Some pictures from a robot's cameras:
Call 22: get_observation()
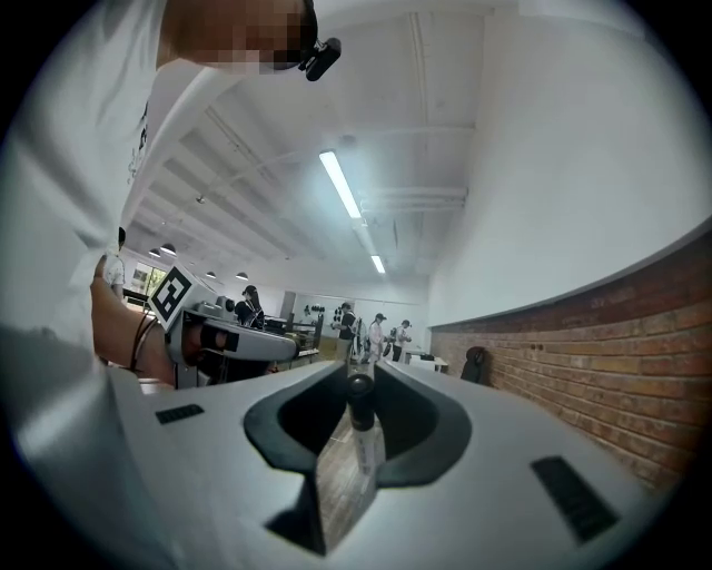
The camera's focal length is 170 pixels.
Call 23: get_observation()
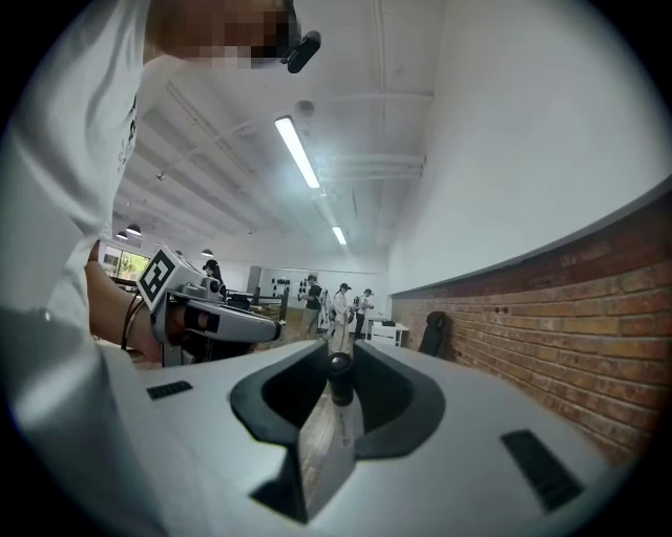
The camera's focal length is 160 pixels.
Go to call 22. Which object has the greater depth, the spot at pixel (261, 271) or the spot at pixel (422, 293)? The spot at pixel (261, 271).
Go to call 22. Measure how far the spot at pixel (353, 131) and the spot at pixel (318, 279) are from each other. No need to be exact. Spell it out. Fifteen feet.
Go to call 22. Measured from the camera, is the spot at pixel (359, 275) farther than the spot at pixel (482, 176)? Yes.
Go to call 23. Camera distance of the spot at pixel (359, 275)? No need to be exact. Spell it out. Sixteen feet.
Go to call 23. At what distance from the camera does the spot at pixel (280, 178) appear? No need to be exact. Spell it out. Nine feet.
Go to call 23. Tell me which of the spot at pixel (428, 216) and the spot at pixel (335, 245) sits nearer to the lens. The spot at pixel (428, 216).
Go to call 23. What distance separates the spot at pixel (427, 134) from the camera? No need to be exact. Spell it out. Four feet.
